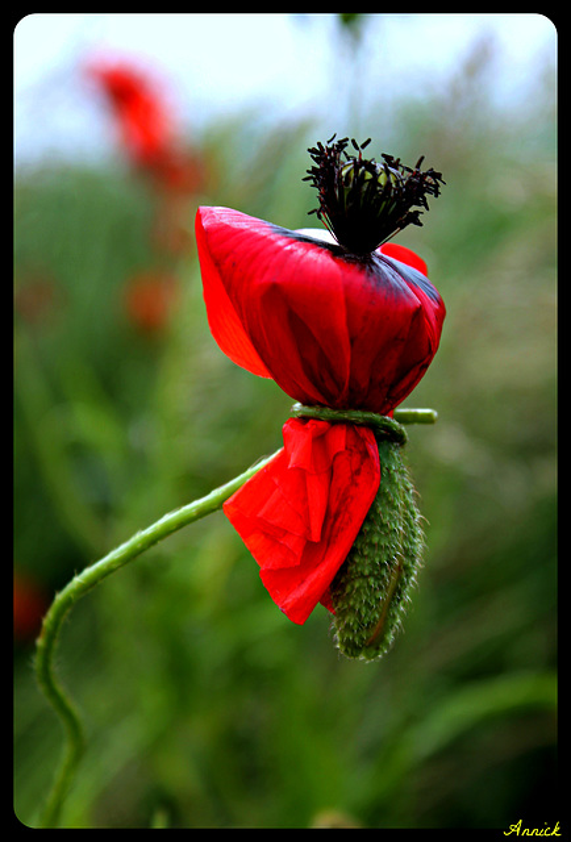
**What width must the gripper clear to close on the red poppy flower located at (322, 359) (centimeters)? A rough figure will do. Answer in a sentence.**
The red poppy flower located at (322, 359) is approximately 2 cm in width.

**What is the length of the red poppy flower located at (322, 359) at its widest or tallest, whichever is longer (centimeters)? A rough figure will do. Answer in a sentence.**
At full length, the red poppy flower located at (322, 359) measures close to 4 cm.

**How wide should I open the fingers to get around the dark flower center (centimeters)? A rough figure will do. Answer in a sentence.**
Measured across, the dark flower center comes to 1 cm.

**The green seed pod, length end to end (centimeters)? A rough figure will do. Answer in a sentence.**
The length of the green seed pod is about 2 cm.

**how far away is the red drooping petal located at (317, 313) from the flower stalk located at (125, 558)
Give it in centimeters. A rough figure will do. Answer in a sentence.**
The vector from the flower stalk located at (125, 558) to the red drooping petal located at (317, 313) has a length of 3 cm.

